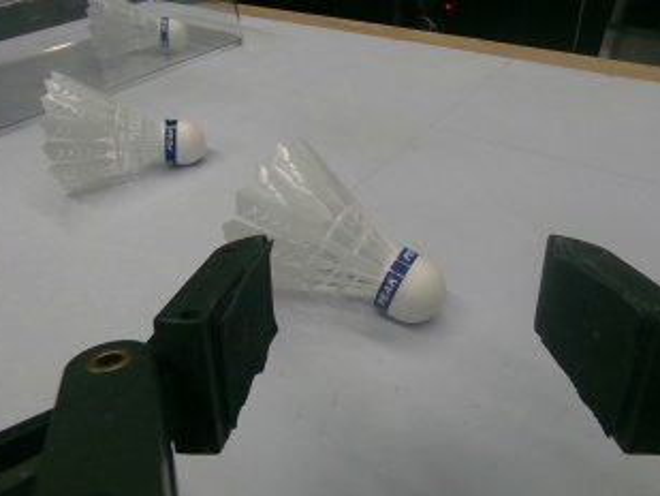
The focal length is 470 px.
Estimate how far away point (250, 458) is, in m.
0.141
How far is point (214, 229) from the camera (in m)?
0.230
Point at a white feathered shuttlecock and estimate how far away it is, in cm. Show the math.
Location: (129, 28)
Opposite edges: (90, 28), (186, 28)
Size in the image = 186 - 90 = 96 px
Actual size ≈ 7.8 cm
Distance from the camera = focal length · actual size / size in the image = 470 · 7.8 / 96 = 38.2 cm
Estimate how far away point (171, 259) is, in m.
0.214
